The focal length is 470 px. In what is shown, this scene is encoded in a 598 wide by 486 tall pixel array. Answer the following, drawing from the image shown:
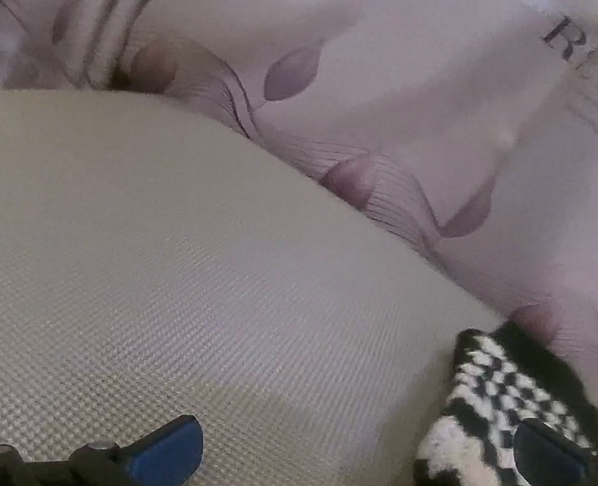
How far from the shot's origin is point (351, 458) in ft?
0.612

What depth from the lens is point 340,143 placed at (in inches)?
20.43

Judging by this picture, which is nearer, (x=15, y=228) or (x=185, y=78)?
(x=15, y=228)

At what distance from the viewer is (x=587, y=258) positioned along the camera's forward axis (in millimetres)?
432

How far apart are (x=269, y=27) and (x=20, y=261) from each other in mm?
414

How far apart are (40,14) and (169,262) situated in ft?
1.915

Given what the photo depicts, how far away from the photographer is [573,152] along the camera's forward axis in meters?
0.410

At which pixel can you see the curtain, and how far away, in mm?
(493, 95), 442 mm

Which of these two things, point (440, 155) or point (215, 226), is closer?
point (215, 226)

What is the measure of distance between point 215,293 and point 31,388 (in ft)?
0.394

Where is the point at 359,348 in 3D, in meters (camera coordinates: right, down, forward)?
(0.035, 0.061, 0.270)

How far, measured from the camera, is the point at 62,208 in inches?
9.46

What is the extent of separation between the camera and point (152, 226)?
274mm

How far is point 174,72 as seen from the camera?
0.539 m

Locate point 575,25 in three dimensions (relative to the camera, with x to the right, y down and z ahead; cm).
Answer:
(27.4, -23.9, 39.5)

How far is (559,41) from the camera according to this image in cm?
40.6

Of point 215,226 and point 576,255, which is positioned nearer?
point 215,226

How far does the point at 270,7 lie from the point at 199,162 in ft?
0.729
